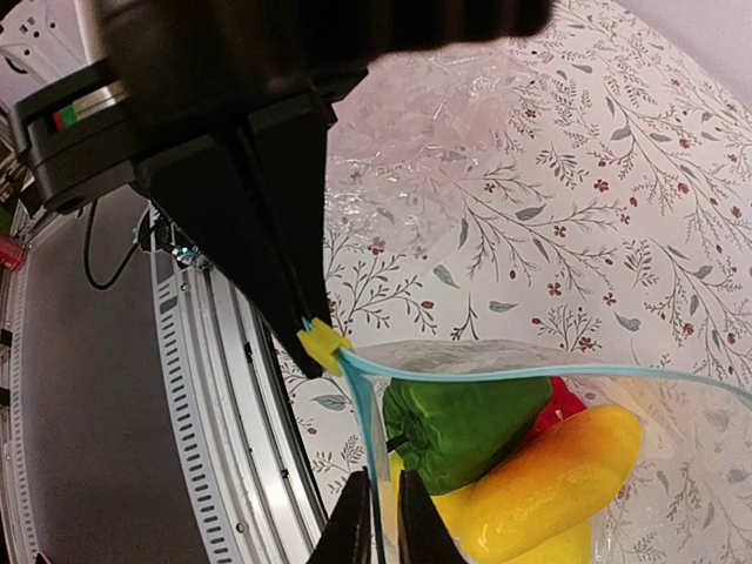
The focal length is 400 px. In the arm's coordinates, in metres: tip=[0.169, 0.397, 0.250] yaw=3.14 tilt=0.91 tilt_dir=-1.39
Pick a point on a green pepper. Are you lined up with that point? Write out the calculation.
Green pepper: at (468, 445)
Where the gripper would land if lowered straight down: (448, 464)
Offset right in the image: about 0.020 m
Offset up in the image: about 0.011 m
Image right, in the arm's axes = (cos(yaw), sin(yaw)) = (cos(3.14), sin(3.14)) = (-1.000, 0.002)
Image up, in the arm's axes = (-sin(yaw), cos(yaw)) = (-0.002, -1.000)
Move = offset right * image right + offset up * image up = 0.020 * (-1.000, 0.002) + 0.011 * (-0.002, -1.000) = (-0.020, -0.011) m
Goal = tip + move = (0.169, 0.397) + (-0.020, -0.011) = (0.149, 0.386) m
Length of the move = sqrt((-0.020)^2 + (-0.011)^2) = 0.023 m
Lined up (within 0.02 m)? 0.023 >= 0.02, so no
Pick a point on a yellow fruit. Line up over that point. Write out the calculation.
Yellow fruit: at (568, 475)
Where the gripper would land if lowered straight down: (448, 464)
Offset right in the image: about 0.069 m
Offset up in the image: about -0.010 m
Image right, in the arm's axes = (cos(yaw), sin(yaw)) = (cos(3.14), sin(3.14)) = (-1.000, 0.002)
Image up, in the arm's axes = (-sin(yaw), cos(yaw)) = (-0.002, -1.000)
Move = offset right * image right + offset up * image up = 0.069 * (-1.000, 0.002) + (-0.010) * (-0.002, -1.000) = (-0.069, 0.010) m
Goal = tip + move = (0.169, 0.397) + (-0.069, 0.010) = (0.100, 0.407) m
Length of the move = sqrt((-0.069)^2 + 0.010^2) = 0.070 m
Lined up before moving (within 0.02 m)? 0.070 >= 0.02, so no
